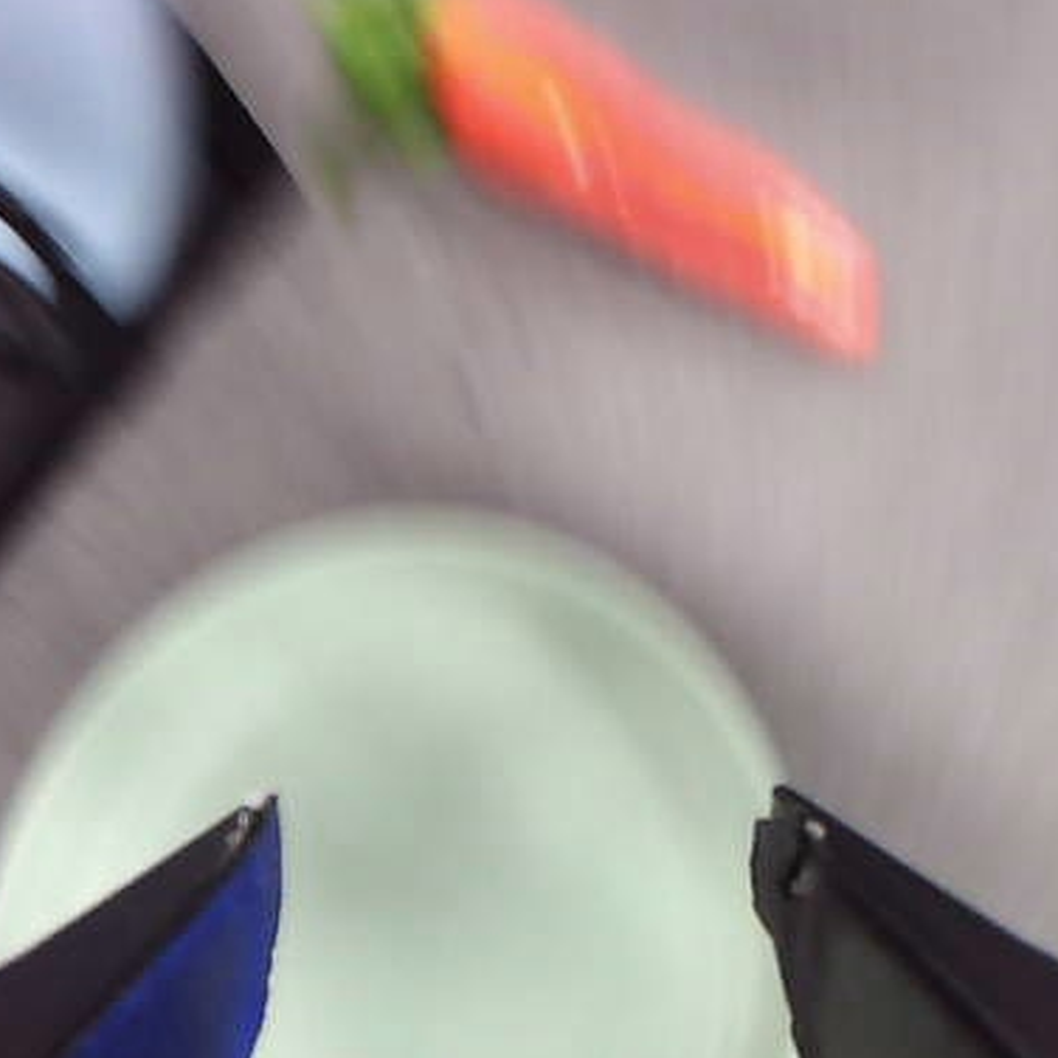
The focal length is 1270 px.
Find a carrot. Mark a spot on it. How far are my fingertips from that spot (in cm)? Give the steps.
Where the fingertips would meet: pixel (523, 834), depth: about 13.3 cm
Carrot: pixel (468, 68), depth: about 34.4 cm
Ahead = object depth - fingertip depth = 34.4 - 13.3 = 21.1 cm
Right of the fingertips: about -1.5 cm
Down from the fingertips: about -16.3 cm
Straight-line distance = sqrt(ahead^2 + right^2 + down^2) = sqrt(21.1^2 + (-1.5)^2 + (-16.3)^2) = 26.7 cm
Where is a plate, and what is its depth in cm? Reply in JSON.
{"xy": [524, 1045], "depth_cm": 29.0}
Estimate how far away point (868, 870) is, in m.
0.109
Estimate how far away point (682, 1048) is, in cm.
28.0
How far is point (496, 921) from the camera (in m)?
0.301
